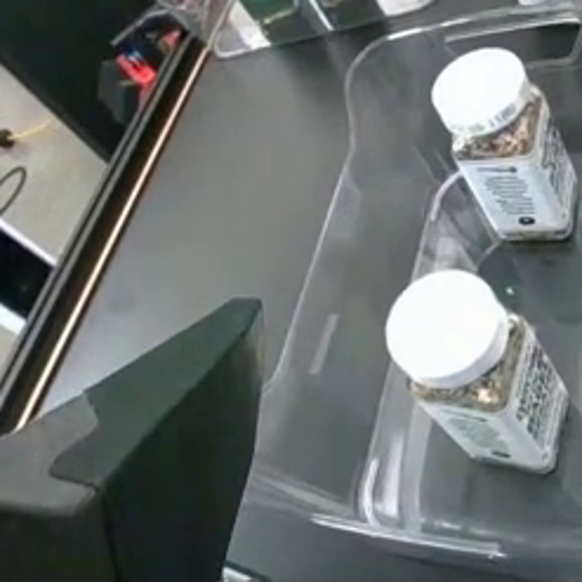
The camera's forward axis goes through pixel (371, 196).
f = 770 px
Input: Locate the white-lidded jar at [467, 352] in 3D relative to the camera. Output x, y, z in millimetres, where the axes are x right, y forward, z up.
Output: (35, 278, -57)
